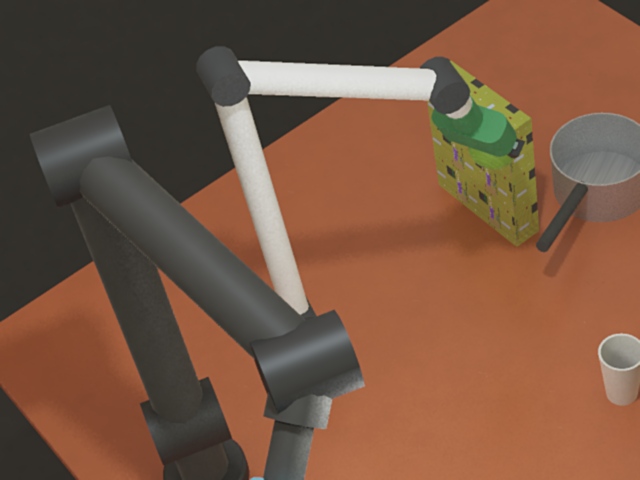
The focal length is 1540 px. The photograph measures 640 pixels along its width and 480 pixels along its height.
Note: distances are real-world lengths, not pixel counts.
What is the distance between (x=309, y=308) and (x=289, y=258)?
0.453 ft

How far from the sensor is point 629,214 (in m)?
2.609

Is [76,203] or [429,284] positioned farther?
[429,284]

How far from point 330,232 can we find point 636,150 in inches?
21.60

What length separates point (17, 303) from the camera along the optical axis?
381.7cm

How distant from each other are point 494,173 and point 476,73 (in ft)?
1.416

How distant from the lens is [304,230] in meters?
2.702

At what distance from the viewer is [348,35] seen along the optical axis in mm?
4279

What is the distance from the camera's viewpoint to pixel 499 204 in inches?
100.98

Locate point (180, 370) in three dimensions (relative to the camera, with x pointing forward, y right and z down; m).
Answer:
(2.172, -0.197, 0.184)

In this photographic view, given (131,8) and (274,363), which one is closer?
(274,363)

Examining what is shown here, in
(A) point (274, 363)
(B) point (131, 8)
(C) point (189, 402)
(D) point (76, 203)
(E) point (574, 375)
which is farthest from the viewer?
(B) point (131, 8)

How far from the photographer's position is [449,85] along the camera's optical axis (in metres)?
2.071

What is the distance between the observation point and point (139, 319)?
2094 millimetres

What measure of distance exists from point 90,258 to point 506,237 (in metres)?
1.549

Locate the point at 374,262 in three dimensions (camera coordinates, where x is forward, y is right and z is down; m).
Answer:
(2.630, 0.093, 0.038)

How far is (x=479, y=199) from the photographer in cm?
261.8
